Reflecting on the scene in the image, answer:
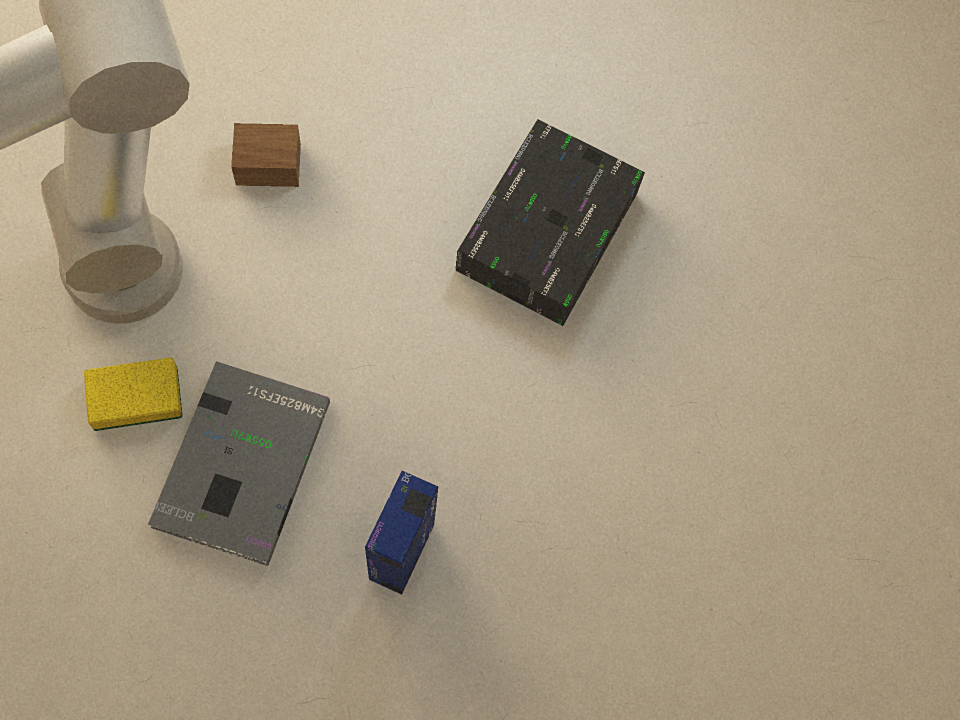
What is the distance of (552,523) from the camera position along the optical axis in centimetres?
147.4

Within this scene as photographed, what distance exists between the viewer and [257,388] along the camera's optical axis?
58.71 inches

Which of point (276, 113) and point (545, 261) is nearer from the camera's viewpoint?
point (545, 261)

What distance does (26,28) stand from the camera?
166.4cm

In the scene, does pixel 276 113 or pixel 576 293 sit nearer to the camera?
pixel 576 293

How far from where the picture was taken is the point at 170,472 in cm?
145.0

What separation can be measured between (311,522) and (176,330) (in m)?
0.290

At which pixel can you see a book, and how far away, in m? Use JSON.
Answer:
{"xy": [240, 463], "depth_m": 1.459}

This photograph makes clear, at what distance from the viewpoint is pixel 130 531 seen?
4.732 feet

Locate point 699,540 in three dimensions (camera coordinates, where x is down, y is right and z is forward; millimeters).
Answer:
(210, 256, 1478)

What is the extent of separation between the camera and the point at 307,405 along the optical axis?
1488mm

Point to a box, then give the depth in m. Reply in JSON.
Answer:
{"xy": [401, 532], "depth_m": 1.279}

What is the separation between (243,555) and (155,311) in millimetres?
323

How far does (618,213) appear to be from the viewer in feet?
5.097

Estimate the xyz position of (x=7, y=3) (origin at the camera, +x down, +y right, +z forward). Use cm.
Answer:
(-47.1, -62.4, 167.6)

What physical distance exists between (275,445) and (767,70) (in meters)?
0.828

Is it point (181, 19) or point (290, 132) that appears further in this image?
point (181, 19)

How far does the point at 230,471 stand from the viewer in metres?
1.455

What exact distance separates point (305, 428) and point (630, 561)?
407mm
